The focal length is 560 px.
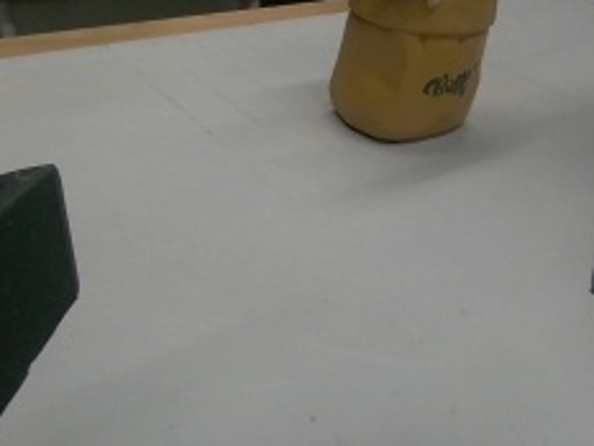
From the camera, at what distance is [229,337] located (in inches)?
7.27

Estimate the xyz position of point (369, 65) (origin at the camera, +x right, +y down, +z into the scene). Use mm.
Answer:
(38, -81, 287)

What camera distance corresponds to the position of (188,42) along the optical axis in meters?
0.414

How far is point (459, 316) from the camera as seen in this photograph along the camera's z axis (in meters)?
0.199

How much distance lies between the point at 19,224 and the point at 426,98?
0.246 metres

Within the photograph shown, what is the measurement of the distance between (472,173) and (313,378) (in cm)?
15.9

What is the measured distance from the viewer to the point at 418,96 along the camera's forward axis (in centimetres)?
28.7

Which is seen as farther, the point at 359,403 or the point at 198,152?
the point at 198,152

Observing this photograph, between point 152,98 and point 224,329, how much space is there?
0.191 meters

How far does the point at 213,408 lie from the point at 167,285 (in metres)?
0.056

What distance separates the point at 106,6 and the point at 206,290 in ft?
5.489

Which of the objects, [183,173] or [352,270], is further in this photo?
[183,173]

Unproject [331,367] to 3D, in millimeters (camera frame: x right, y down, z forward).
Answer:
(11, 46, 177)

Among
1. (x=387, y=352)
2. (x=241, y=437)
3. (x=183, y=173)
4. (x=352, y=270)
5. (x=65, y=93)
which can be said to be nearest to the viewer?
(x=241, y=437)

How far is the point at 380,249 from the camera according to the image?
22.7 centimetres

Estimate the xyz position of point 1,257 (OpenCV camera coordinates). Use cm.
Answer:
(-3.8, 0.5, 7.3)

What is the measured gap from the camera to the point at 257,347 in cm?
18.1

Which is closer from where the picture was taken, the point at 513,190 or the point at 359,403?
the point at 359,403

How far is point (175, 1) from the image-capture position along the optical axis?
68.79 inches

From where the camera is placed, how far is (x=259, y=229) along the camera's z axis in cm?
23.4

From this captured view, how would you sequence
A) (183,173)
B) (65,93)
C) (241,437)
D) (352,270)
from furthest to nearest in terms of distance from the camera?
1. (65,93)
2. (183,173)
3. (352,270)
4. (241,437)

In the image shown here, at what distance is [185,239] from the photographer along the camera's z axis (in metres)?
0.224

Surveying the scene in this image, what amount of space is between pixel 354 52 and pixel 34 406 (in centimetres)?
22.2
